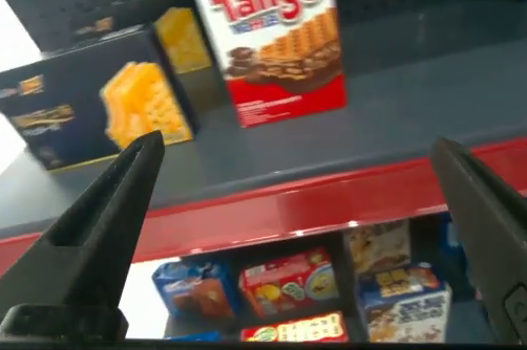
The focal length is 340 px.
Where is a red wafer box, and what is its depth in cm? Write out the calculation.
Position in the image: (275, 41)
Edge pixels: (214, 50), (340, 33)
Size in the image = √((340 − 214)² + (50 − 33)²) = 127 px
Actual size ≈ 9.9 cm
Distance from the camera = focal length × actual size / size in the image = 340 × 9.9 / 127 = 26.5 cm
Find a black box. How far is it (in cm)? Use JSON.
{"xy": [91, 97], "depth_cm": 29.7}
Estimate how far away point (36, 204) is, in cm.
31.1
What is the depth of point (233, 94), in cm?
29.5
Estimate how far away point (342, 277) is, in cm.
60.4
